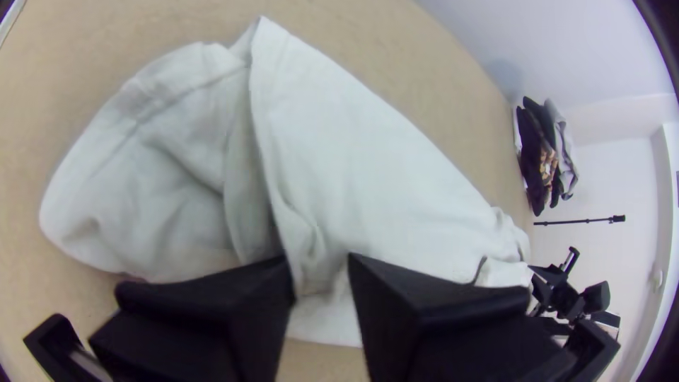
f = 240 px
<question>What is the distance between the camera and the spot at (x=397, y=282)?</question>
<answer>Roughly 6.2 centimeters</answer>
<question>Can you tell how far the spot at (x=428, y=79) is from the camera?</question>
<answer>Roughly 23.8 centimeters</answer>
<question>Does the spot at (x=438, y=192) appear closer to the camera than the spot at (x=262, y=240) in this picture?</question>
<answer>No</answer>
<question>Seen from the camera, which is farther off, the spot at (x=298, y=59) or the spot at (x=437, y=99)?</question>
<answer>The spot at (x=437, y=99)</answer>
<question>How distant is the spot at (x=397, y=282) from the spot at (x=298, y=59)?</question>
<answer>Roughly 12.9 centimeters</answer>
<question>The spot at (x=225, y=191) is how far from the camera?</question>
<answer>Roughly 10.1 centimeters</answer>
